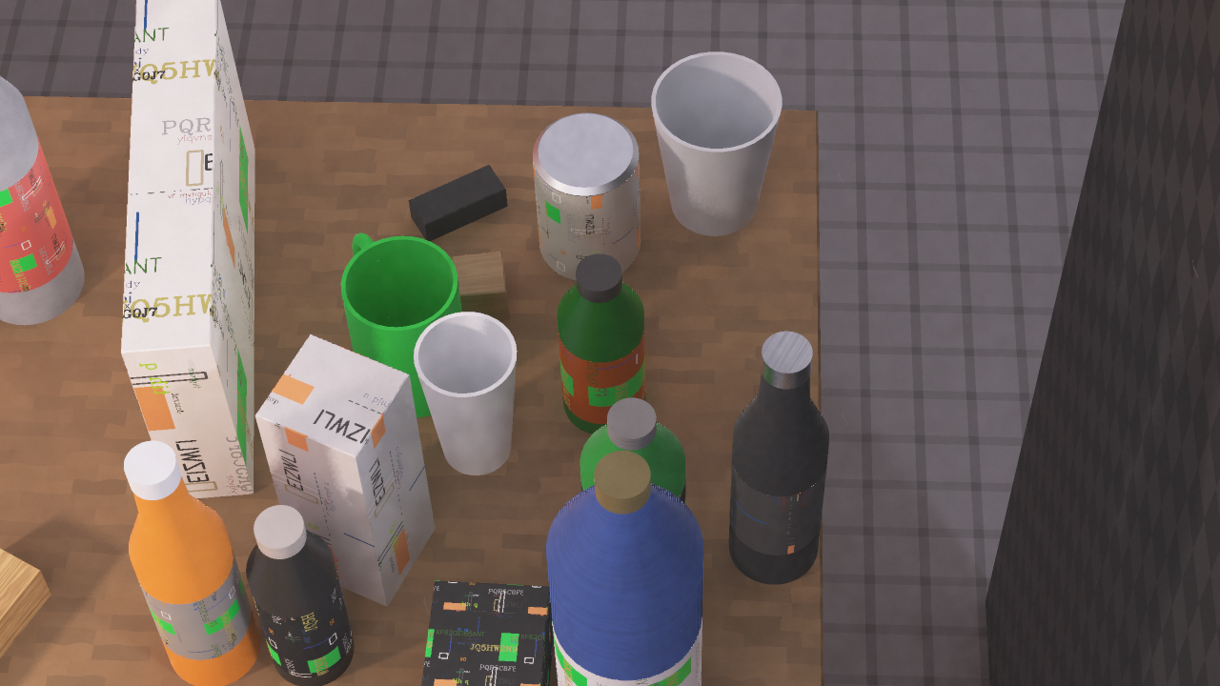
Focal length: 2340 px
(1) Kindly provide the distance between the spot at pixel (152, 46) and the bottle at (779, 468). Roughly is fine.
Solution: 0.5m
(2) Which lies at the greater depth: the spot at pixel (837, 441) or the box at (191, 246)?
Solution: the spot at pixel (837, 441)
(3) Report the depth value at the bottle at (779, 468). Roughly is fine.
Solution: 1.4m
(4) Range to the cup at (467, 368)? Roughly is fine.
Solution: 1.6m
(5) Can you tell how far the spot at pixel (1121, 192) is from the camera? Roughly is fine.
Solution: 1.7m
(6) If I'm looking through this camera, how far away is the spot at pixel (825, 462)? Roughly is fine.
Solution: 1.5m
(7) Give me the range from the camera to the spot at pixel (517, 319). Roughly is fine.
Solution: 1.7m
